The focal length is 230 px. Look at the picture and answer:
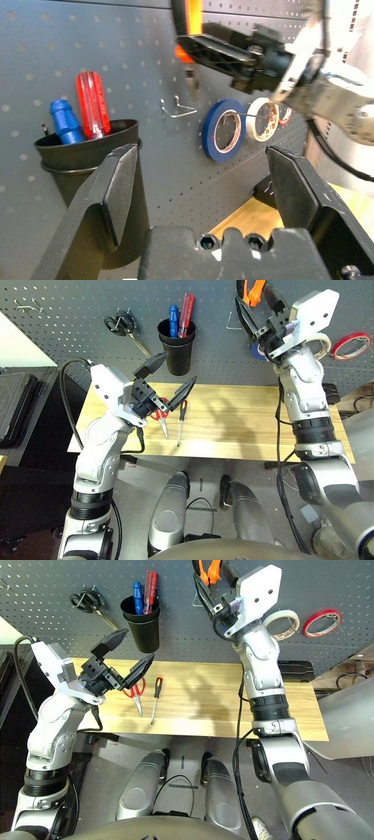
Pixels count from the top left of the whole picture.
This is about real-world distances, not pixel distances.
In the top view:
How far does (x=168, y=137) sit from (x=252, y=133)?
0.192 metres

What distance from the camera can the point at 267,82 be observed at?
248mm

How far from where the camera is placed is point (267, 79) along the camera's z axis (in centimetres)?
24.4

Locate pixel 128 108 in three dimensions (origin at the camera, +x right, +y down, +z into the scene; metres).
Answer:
(-0.071, -0.039, 0.285)

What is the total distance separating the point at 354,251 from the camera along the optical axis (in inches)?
2.58

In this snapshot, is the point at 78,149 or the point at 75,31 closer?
the point at 78,149

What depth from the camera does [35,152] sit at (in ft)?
0.749

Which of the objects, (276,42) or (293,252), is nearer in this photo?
(293,252)

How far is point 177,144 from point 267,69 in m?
0.177

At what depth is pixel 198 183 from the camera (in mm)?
420

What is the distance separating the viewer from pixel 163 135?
33.6 centimetres

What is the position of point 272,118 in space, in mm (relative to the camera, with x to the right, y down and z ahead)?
(187, -47, 499)

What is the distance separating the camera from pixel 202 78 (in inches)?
14.11

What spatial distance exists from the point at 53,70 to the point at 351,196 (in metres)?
0.688

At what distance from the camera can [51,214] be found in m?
0.254

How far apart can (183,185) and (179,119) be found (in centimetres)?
11.6

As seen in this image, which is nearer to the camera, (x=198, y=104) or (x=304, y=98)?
(x=304, y=98)
